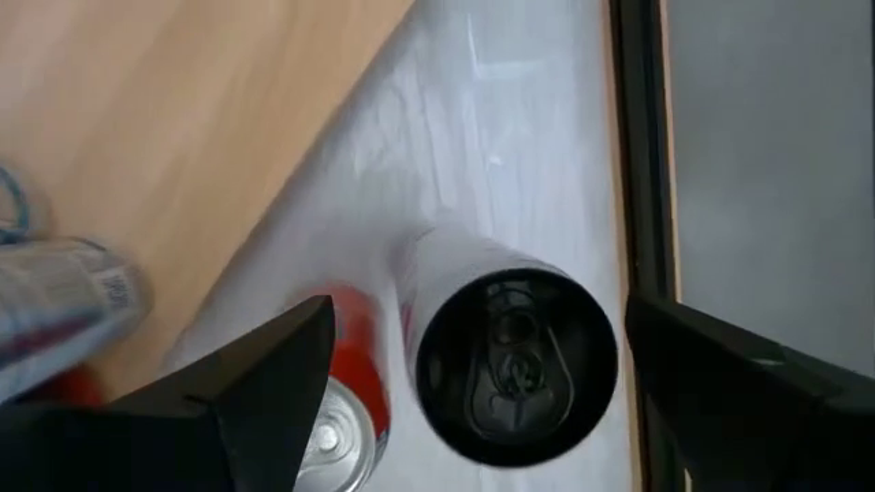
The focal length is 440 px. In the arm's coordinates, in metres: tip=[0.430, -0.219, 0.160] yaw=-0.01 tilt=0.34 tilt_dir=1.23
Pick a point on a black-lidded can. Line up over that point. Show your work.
Black-lidded can: at (509, 334)
Spot straight below the gripper: (472, 314)
Gap right in the picture: about 0.011 m
Gap up in the picture: about -0.006 m
Picture right, in the arm's axes = (cos(yaw), sin(yaw)) = (cos(-0.01), sin(-0.01)) = (1.000, -0.010)
Picture up, in the arm's axes = (-sin(yaw), cos(yaw)) = (0.010, 1.000)
Move = gap right * picture right + gap up * picture up = 0.011 * (1.000, -0.010) + (-0.006) * (0.010, 1.000) = (0.011, -0.006) m
Target = tip + move = (0.430, -0.219) + (0.011, -0.006) = (0.441, -0.225) m
Distance to move = sqrt(0.011^2 + (-0.006)^2) = 0.013 m
Lined up to begin with (within 0.02 m)? 0.013 < 0.02, so yes
